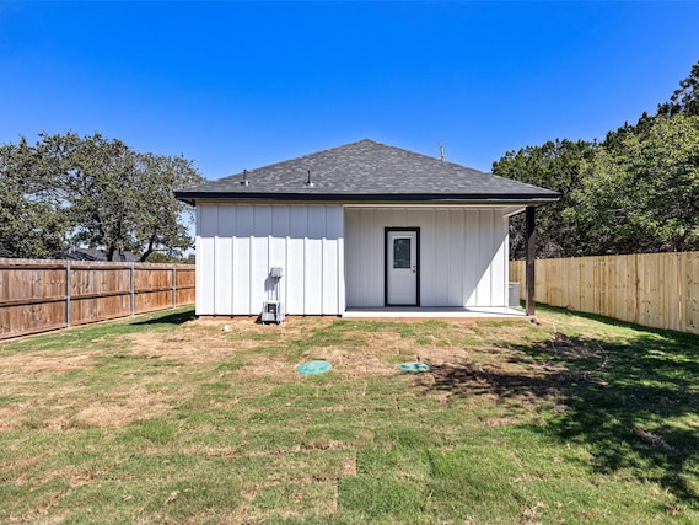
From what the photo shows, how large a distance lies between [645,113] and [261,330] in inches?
831

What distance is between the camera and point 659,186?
487 inches

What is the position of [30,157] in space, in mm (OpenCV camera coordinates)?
(-17579, -5769, 20623)

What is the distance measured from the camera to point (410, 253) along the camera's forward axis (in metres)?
9.47

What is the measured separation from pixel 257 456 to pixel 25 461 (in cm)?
165

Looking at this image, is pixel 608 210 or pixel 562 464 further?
pixel 608 210

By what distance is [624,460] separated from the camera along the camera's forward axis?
2.48 meters

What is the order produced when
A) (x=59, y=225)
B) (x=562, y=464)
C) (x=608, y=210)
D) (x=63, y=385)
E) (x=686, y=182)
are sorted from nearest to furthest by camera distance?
(x=562, y=464) → (x=63, y=385) → (x=686, y=182) → (x=608, y=210) → (x=59, y=225)

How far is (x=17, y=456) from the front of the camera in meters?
2.75

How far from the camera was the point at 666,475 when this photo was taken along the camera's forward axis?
2.30m

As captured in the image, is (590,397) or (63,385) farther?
(63,385)

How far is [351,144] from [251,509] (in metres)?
10.5

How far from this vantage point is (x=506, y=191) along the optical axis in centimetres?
775

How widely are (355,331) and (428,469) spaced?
4455 mm

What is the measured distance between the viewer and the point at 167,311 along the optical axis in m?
11.8

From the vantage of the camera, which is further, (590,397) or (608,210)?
(608,210)

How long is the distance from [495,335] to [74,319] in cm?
950

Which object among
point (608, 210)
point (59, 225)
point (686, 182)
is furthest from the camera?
point (59, 225)

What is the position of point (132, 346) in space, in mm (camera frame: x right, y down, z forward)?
(-3720, 1432, 6345)

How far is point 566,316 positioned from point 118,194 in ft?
78.3

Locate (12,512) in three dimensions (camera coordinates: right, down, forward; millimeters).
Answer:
(-1905, 1414, 2125)

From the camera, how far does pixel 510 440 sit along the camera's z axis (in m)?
2.80

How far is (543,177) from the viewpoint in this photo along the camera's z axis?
66.6ft
